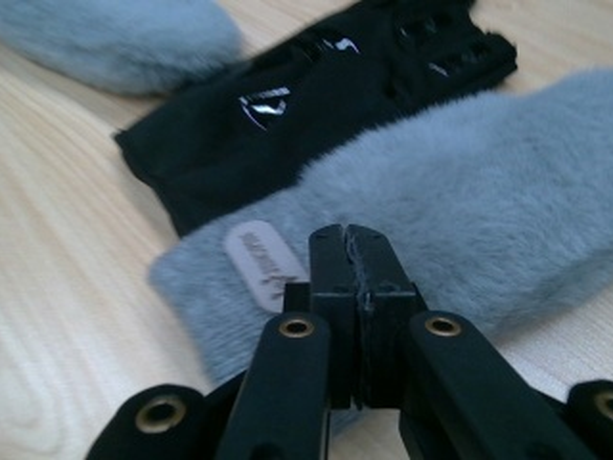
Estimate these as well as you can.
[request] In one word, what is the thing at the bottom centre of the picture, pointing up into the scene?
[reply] Gripper
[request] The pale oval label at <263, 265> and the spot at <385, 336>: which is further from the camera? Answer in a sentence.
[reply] Comparing the spot at <385, 336> and the pale oval label at <263, 265>, the more distant object is the pale oval label at <263, 265>.
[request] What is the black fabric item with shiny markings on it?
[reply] It looks like a black glove, with glossy printed shapes on its surface.
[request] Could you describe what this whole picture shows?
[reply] A black robot gripper with its jaws closed reaches over a pale wood-grain surface. Beyond it lie a fuzzy blue-grey item with a rounded pale tag, a black fabric item that looks like a glove, and another fuzzy blue-grey item partly in view at the top left.
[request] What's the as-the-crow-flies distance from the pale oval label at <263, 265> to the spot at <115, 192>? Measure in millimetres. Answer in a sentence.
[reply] The direct distance between the pale oval label at <263, 265> and the spot at <115, 192> works out to 104 mm.
